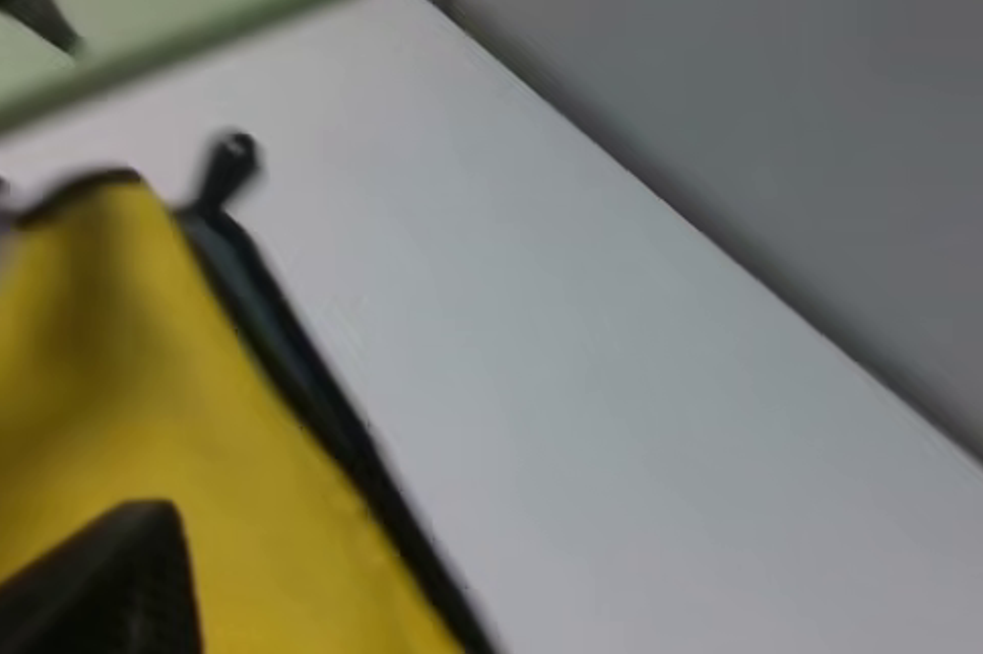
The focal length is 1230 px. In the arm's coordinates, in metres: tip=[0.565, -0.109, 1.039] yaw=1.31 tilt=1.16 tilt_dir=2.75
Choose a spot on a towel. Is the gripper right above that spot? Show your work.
Towel: at (143, 449)
Going straight down, the gripper lands: below the picture
Gap right in the picture ≈ -0.074 m
Gap up in the picture ≈ 0.154 m
Picture right, in the arm's axes = (cos(yaw), sin(yaw)) = (cos(1.31), sin(1.31)) = (0.258, 0.966)
Picture up, in the arm's axes = (-sin(yaw), cos(yaw)) = (-0.966, 0.258)
Move = gap right × picture right + gap up × picture up = -0.074 × (0.258, 0.966) + 0.154 × (-0.966, 0.258) = (-0.168, -0.032) m
Target = tip + move = (0.565, -0.109) + (-0.168, -0.032) = (0.397, -0.141) m
Length of the move = √((-0.168)² + (-0.032)²) = 0.171 m
Lined up (within 0.02 m)? 0.171 ≥ 0.02, so no
